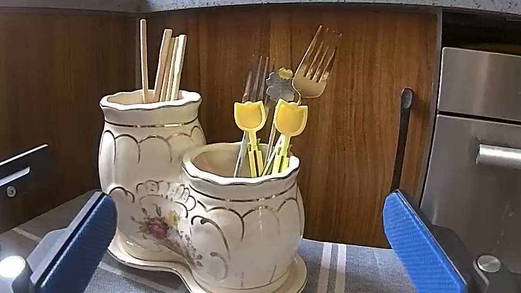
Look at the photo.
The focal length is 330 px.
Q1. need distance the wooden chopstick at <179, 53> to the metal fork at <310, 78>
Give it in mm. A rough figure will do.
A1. The direct distance between the wooden chopstick at <179, 53> and the metal fork at <310, 78> works out to 120 mm.

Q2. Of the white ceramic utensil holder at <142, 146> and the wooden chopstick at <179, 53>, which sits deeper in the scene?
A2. Looking at the white ceramic utensil holder at <142, 146> and the wooden chopstick at <179, 53>, the one further back is the wooden chopstick.

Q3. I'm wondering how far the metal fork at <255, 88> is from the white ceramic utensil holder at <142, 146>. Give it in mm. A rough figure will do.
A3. The vector from the white ceramic utensil holder at <142, 146> to the metal fork at <255, 88> has a length of 103 mm.

